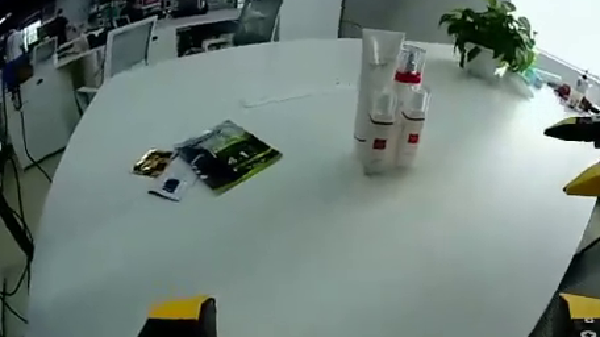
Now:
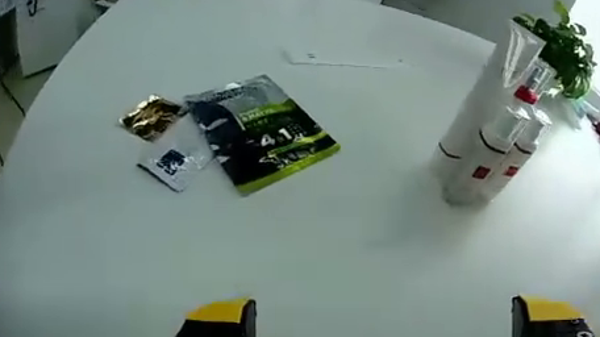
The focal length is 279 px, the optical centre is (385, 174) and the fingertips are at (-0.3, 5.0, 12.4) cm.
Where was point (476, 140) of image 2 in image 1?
[369, 121]
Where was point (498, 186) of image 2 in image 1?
[409, 154]
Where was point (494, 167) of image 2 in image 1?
[391, 138]
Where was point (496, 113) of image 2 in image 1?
[374, 97]
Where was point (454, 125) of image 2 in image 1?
[357, 117]
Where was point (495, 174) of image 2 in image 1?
[400, 144]
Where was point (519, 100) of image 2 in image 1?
[400, 83]
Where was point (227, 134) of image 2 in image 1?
[205, 162]
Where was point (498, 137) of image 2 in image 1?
[379, 113]
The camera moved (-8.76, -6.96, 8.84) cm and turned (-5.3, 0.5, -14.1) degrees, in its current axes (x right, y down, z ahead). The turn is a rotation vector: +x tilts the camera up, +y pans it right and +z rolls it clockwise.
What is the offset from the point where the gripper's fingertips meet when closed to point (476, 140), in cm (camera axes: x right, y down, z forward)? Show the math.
In image 1: (369, 121)
Lens distortion: small
With the camera's turn undone = (369, 121) rotated by (5.3, -0.5, 14.1) degrees = (383, 91)
Shift in x = 383 - 476 = -93 px
Pixels from centre = 383 - 385 = -2 px
Depth = (focal length * move right - pixels from centre * move ahead) / shift = (279 * (-8.76) - (-2) * 8.84) / (-93) = (-2444.04 - (-17.68)) / (-93) = -2426.36 / (-93) = 26.1 cm
Right of the camera ≈ 8.9 cm
Down from the camera ≈ -3.3 cm
From the fingertips = (right, down, depth) - fingertips = (8.9, -3.3, 26.1) - (-0.3, 5.0, 12.4) = (9.2, -8.3, 13.7) cm
Would the fingertips close on that exact spot? no
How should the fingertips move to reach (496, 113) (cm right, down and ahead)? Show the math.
In image 1: (374, 97)
Lens distortion: too large to triangulate
Depth by eye ≈ 23.6 cm
Right of the camera ≈ 10.1 cm
Down from the camera ≈ -5.5 cm
From the fingertips = (right, down, depth) - fingertips = (10.1, -5.5, 23.6) - (-0.3, 5.0, 12.4) = (10.4, -10.5, 11.2) cm
Would the fingertips close on that exact spot? no
